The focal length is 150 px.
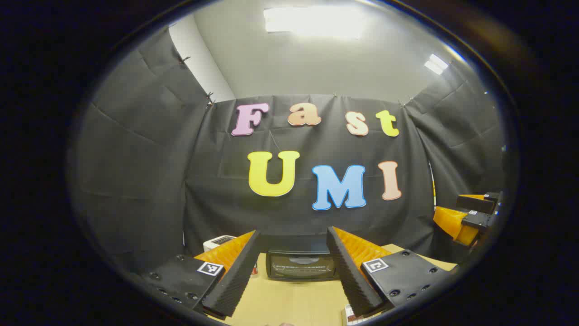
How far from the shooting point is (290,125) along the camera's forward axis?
107.6 cm

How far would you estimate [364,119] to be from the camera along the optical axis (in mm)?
1052

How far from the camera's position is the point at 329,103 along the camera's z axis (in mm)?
1129

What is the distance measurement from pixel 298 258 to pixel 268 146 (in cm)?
82.4

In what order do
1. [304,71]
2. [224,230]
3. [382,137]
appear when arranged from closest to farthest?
[224,230] < [382,137] < [304,71]

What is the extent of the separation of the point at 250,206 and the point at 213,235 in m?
0.400

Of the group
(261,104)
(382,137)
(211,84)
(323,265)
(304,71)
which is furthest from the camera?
(304,71)

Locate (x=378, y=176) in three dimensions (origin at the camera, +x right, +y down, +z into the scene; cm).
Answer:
(63.5, 7.6, 89.5)

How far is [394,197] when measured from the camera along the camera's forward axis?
0.831 metres

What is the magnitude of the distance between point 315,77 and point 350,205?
2.402 metres

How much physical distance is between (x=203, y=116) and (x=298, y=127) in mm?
919

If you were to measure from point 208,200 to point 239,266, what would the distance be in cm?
96.2

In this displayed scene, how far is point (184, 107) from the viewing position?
0.894m

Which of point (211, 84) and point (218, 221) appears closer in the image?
point (218, 221)

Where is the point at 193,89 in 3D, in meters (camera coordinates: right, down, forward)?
(-0.948, -0.868, 0.994)

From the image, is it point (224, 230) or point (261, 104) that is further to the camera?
point (261, 104)

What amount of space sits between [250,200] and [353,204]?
66.6 centimetres

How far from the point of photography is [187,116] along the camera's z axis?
3.066ft

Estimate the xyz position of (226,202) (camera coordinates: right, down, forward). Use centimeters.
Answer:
(-42.1, 26.5, 86.9)

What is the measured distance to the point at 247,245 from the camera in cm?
11.0

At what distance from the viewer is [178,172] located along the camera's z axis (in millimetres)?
789

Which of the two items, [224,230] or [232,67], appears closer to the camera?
[224,230]

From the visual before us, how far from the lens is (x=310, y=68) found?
6.297 ft
